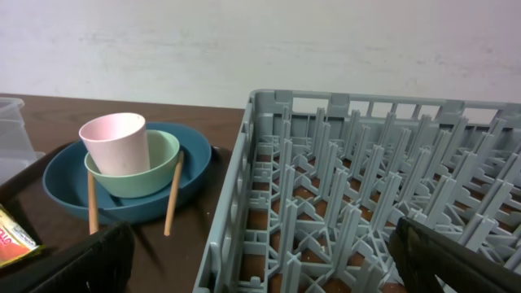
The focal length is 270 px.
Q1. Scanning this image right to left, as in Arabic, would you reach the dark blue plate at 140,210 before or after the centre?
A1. after

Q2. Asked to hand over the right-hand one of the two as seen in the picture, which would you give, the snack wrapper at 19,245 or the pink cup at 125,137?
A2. the pink cup

